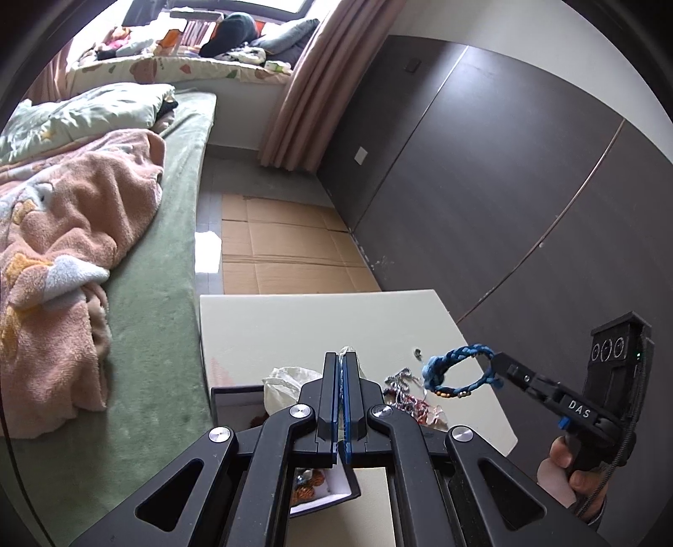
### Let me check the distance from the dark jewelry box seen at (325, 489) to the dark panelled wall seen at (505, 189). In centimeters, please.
88.3 cm

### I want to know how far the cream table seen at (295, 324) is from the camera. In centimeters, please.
32.7 cm

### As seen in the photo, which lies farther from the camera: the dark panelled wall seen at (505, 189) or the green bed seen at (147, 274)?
The dark panelled wall

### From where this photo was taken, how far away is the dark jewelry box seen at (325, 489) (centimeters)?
19.8 cm

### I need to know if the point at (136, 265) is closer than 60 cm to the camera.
Yes

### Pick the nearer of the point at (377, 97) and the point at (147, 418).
The point at (147, 418)

